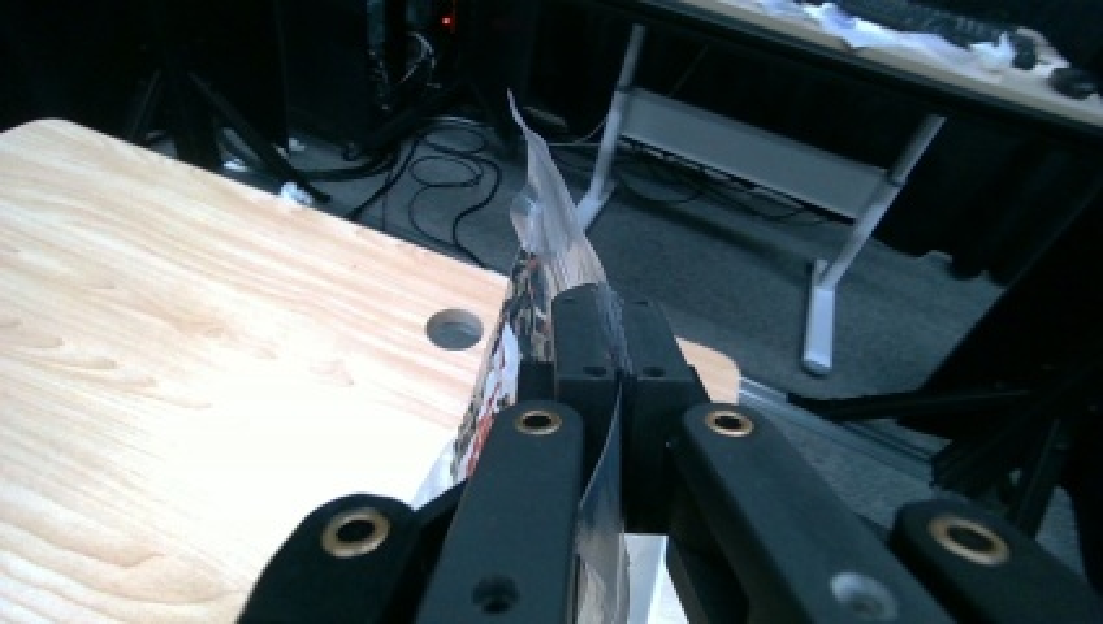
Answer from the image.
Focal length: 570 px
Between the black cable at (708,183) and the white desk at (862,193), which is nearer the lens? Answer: white desk
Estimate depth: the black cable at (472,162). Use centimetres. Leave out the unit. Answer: 179.2
